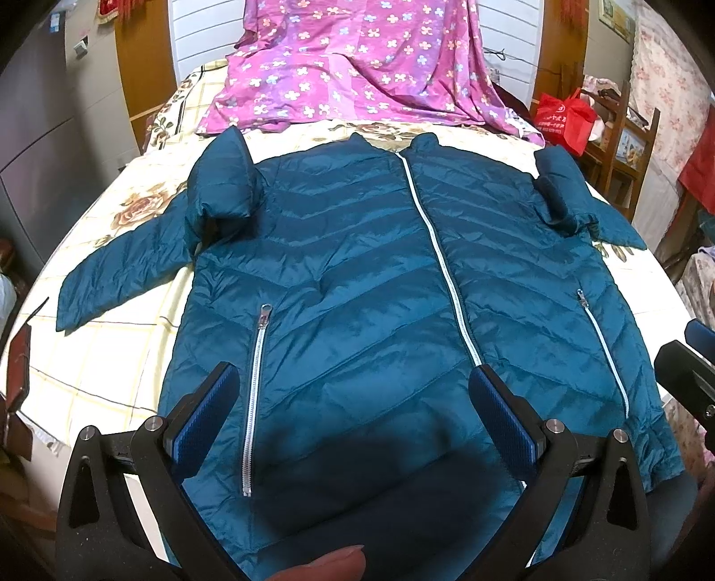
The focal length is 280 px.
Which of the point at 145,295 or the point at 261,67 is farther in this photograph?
the point at 261,67

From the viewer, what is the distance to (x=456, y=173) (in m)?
0.403

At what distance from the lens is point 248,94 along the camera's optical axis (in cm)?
62.0

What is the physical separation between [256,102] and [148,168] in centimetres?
37.1

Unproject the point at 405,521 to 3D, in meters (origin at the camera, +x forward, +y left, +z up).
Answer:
(0.114, -0.029, -0.131)

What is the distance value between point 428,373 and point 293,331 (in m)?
0.110

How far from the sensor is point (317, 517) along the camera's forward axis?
12.0cm

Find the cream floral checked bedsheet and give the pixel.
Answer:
[112,358]

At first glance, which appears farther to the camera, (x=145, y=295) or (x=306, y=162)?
(x=306, y=162)

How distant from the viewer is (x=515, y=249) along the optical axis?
28.1 centimetres

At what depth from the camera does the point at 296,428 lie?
163mm

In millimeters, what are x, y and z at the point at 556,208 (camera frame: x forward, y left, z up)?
(326, -314, 130)

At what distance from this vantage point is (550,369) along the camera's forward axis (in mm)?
180

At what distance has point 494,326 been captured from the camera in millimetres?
212

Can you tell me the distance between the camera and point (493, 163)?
44.2 cm

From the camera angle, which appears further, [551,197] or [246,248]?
[551,197]

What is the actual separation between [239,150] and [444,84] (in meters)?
0.951

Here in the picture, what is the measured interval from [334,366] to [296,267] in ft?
0.371
